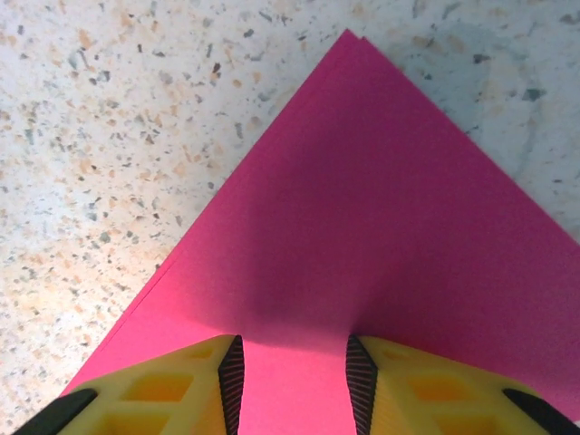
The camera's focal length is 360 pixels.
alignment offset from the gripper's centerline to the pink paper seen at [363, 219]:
0.015 m right, 0.036 m up
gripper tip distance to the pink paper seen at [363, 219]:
0.040 m
